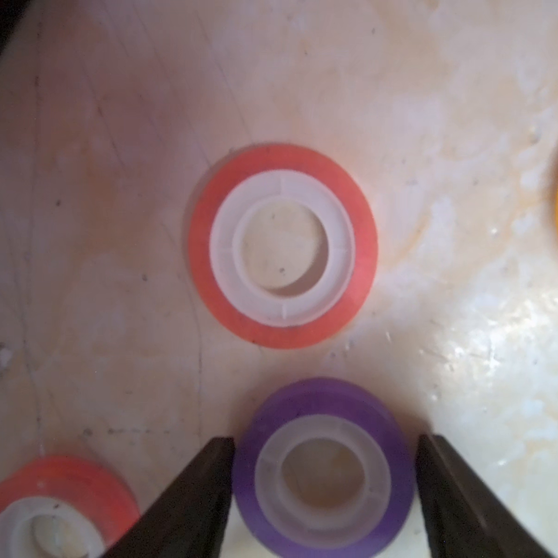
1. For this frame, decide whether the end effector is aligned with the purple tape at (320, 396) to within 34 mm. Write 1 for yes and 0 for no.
1
